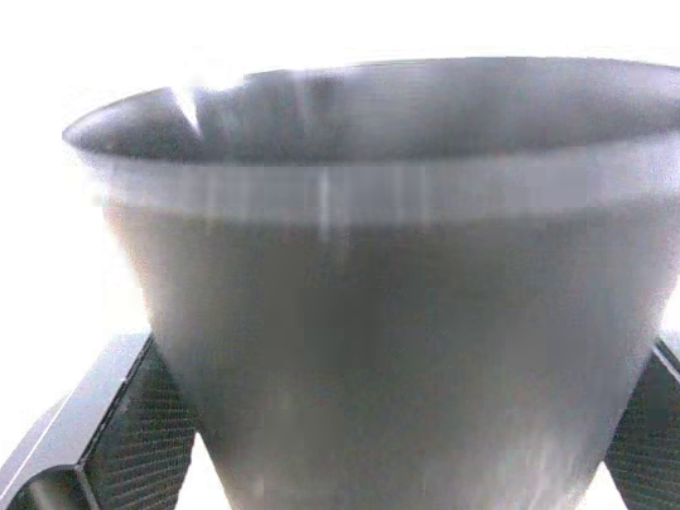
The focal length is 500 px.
From the viewpoint of this photo, the spot at x=105, y=388 is 6.3 cm away.
The depth at the spot at x=133, y=491 is 6.5 cm.
A straight line from the spot at x=666, y=412 to the spot at x=101, y=395 would be 7.3 cm long.
The distance from the spot at x=647, y=476 to the spot at x=169, y=421 is 6.9 cm.
Judging by eye, the spot at x=647, y=476 is 6.8 cm from the camera.
